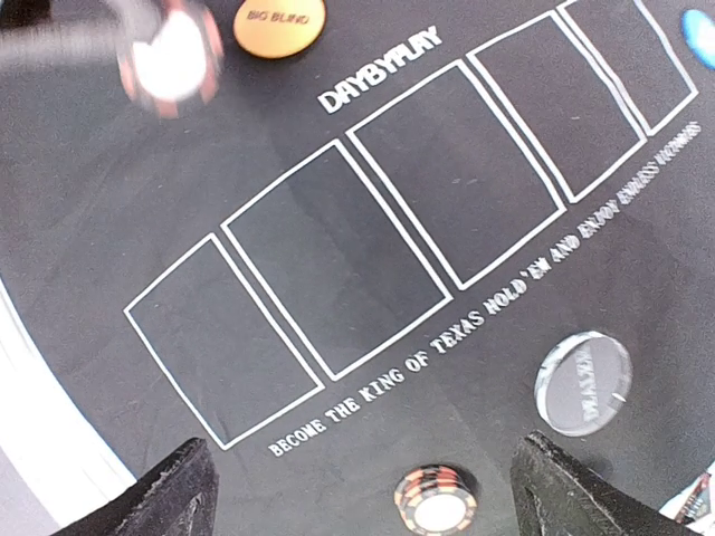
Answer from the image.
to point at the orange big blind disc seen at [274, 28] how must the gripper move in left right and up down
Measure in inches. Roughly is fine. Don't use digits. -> Left by two inches, then up by five inches.
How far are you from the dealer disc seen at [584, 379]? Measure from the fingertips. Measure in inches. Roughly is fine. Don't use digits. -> Six inches.
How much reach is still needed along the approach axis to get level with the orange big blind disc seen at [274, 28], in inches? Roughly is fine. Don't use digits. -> Six inches.
